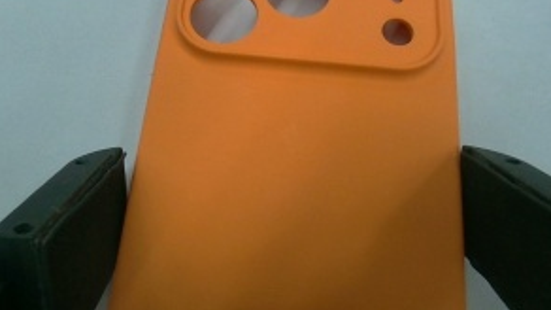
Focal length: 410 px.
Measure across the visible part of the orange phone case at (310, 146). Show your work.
Real span ≈ 6.8 cm
Opposite edges: (140, 146), (457, 146)
Apparent span = 457 - 140 = 317 px
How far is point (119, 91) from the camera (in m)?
0.114
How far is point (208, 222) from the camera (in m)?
0.083
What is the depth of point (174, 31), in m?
0.095
